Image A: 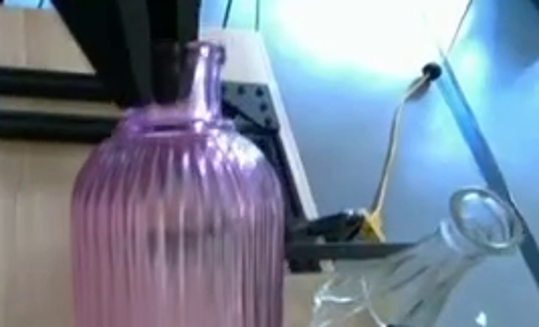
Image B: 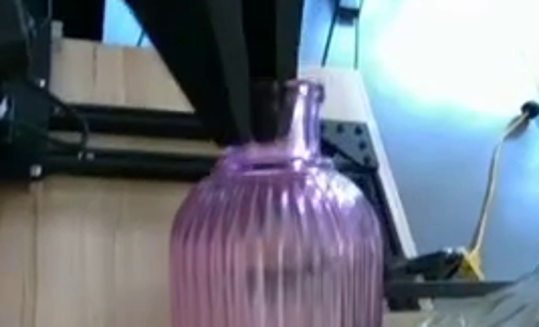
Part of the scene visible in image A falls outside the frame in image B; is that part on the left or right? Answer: right
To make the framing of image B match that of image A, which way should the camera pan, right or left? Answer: right
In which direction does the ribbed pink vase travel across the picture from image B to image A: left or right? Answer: left
